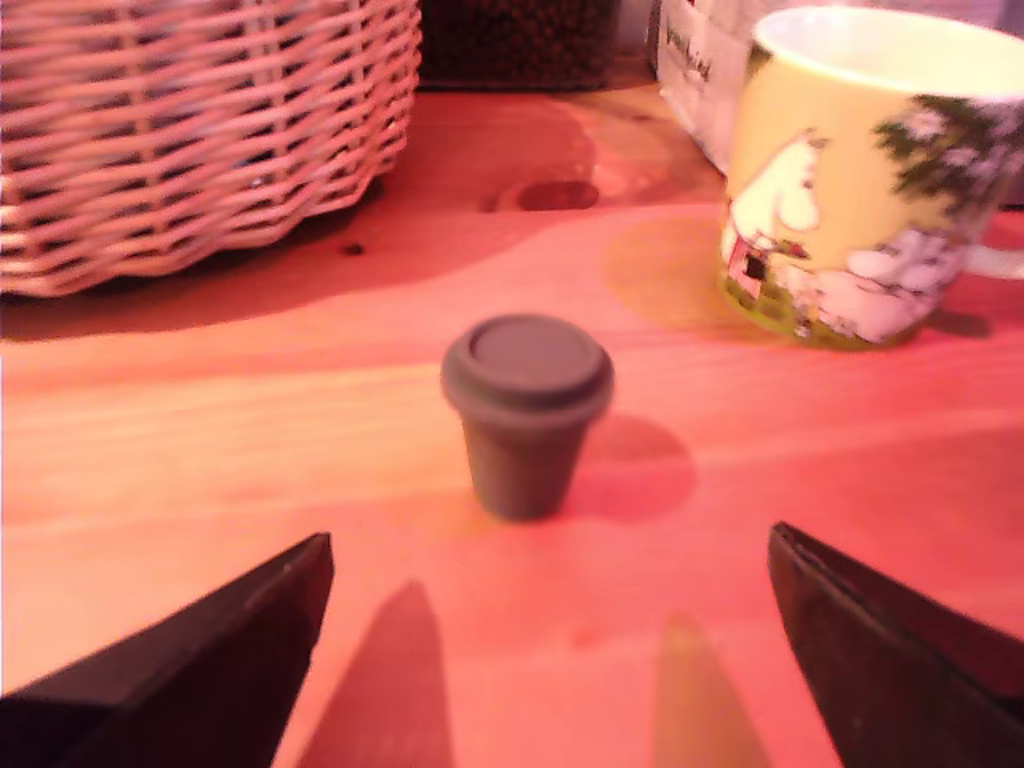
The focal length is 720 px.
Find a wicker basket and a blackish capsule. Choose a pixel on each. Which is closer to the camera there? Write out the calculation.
Wicker basket: at (178, 130), depth ≈ 19.1 cm
Blackish capsule: at (527, 408), depth ≈ 13.4 cm
Depths: 13.4 < 19.1
Closer: blackish capsule
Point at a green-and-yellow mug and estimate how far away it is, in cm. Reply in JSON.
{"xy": [864, 178], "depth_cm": 18.6}
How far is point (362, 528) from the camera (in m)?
0.161
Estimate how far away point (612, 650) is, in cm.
14.2
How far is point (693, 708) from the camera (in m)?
0.133
